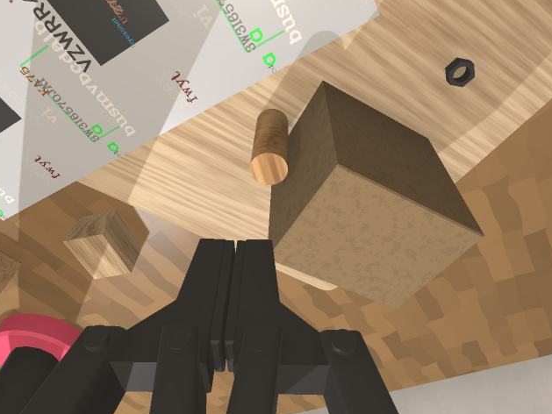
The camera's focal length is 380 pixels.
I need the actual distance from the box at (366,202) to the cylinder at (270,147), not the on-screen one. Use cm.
roughly 5.9 centimetres

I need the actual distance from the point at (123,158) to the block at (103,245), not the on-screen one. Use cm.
roughly 6.4 centimetres

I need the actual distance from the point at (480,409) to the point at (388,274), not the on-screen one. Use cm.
roughly 32.2 centimetres

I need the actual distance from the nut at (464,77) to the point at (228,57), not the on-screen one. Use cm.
roughly 13.0 centimetres

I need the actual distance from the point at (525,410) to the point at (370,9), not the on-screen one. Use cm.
roughly 40.6 centimetres

